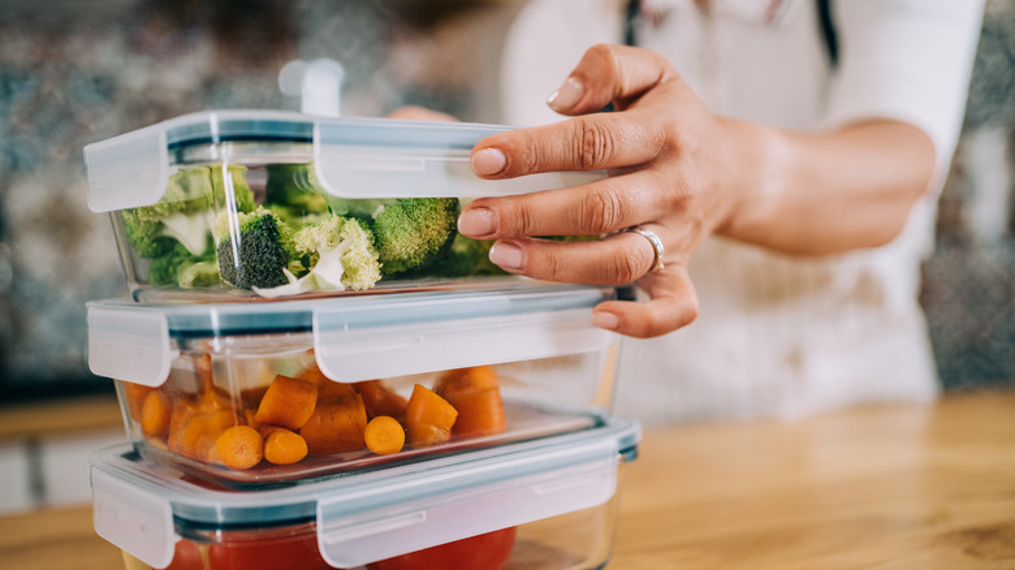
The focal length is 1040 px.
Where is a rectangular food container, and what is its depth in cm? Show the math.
Location: (353, 378)
Opposite edges: (99, 374), (614, 362)
Size in pixels = √((614 - 99)² + (374 - 362)²) = 515 px
Physical size ≈ 19.0 cm
Depth = focal length · physical size / size in pixels = 1040 · 19.0 / 515 = 38.4 cm
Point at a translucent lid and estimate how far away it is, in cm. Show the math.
Location: (361, 331)
Opposite edges: (91, 339), (614, 335)
Size in pixels = √((614 - 91)² + (339 - 335)²) = 523 px
Physical size ≈ 19.5 cm
Depth = focal length · physical size / size in pixels = 1040 · 19.5 / 523 = 38.8 cm
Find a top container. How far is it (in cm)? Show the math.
Location: (296, 204)
Opposite edges: (89, 204), (600, 177)
Size in pixels = √((600 - 89)² + (204 - 177)²) = 512 px
Physical size ≈ 18.1 cm
Depth = focal length · physical size / size in pixels = 1040 · 18.1 / 512 = 36.8 cm
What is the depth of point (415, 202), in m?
0.384
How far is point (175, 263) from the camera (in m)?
0.386
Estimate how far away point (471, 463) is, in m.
0.397
